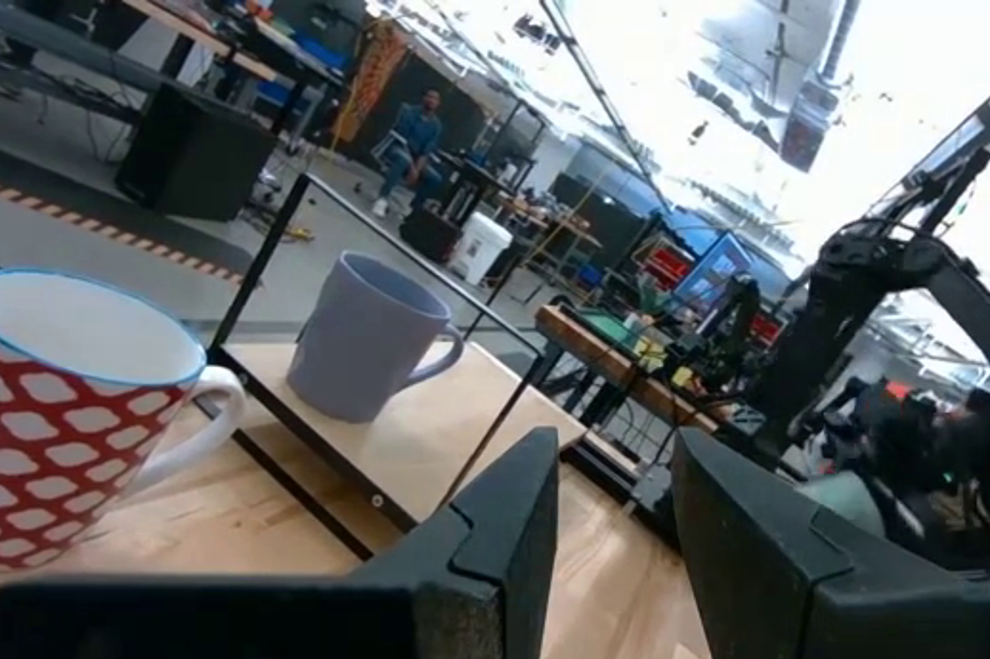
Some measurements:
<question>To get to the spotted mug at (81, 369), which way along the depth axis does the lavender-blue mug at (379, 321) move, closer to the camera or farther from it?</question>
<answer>closer</answer>
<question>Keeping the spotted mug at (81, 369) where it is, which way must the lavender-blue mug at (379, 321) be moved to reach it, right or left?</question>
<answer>left</answer>
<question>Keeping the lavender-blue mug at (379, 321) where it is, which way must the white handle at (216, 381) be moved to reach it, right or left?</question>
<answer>right</answer>
